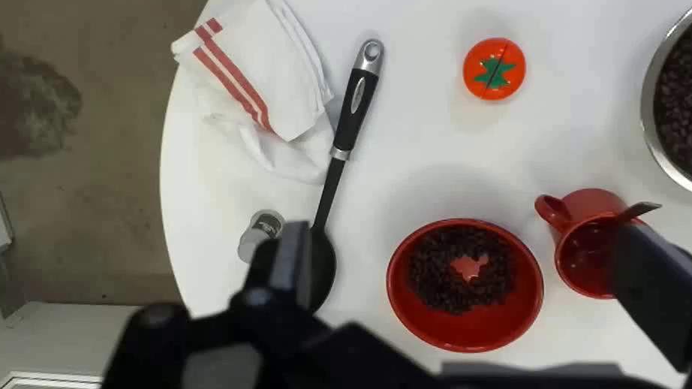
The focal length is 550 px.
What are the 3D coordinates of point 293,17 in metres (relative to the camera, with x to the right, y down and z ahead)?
(-0.053, -0.181, 0.559)

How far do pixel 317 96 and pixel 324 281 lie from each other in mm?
226

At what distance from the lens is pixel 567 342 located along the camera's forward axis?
656 mm

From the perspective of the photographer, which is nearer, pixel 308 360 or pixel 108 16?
pixel 308 360

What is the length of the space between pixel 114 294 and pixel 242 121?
145.1cm

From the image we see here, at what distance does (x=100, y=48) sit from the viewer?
1.541m

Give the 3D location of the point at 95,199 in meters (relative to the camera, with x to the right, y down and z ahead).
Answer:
(-0.778, 0.014, 1.724)

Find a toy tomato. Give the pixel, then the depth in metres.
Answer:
(493, 68), 0.513 metres

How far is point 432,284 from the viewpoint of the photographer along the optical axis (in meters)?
0.609

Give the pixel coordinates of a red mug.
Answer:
(584, 209)

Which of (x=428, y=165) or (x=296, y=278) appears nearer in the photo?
(x=296, y=278)

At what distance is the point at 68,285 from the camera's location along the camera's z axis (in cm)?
187.1

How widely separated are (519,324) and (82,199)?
1.544 metres

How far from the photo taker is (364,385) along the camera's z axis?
8.5cm

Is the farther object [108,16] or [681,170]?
[108,16]

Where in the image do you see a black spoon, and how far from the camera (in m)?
(354, 107), 0.572 m

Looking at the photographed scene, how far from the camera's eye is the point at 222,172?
66.6 cm

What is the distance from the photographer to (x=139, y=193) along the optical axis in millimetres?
1685

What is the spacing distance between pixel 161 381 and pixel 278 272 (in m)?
0.042

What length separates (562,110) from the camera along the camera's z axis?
0.554 m

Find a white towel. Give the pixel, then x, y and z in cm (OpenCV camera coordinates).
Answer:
(263, 73), at (-8.7, -12.8, 57.8)
